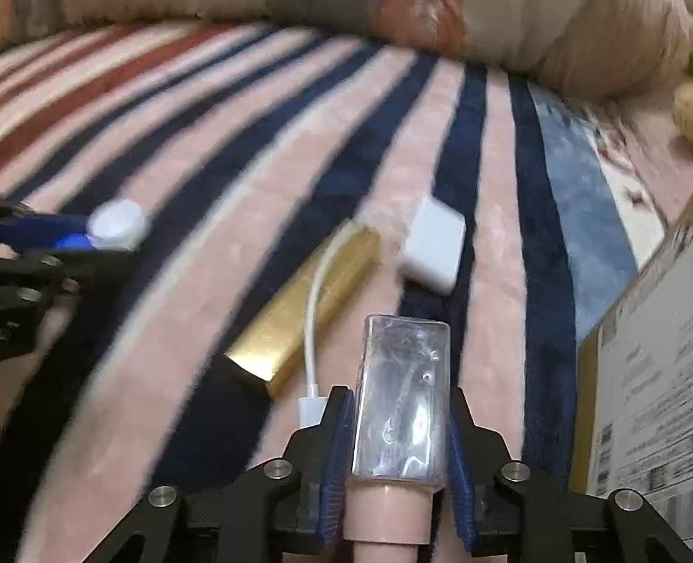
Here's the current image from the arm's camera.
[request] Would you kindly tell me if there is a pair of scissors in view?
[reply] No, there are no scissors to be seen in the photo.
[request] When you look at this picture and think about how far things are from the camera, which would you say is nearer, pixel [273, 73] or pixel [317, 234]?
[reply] pixel [317, 234]
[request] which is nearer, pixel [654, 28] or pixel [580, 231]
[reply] Pixel [580, 231] is closest.
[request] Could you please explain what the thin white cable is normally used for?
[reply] A cable like that is normally used to connect electronic devices for charging, data or audio.
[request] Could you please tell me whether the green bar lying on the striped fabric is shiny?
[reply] The bar on the striped fabric does look shiny, but it is gold rather than green.
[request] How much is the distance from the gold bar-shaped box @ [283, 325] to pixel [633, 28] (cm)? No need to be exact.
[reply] I'd say 55 cm.
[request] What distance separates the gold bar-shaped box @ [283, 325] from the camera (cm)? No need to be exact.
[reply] Estimated at 14 cm.
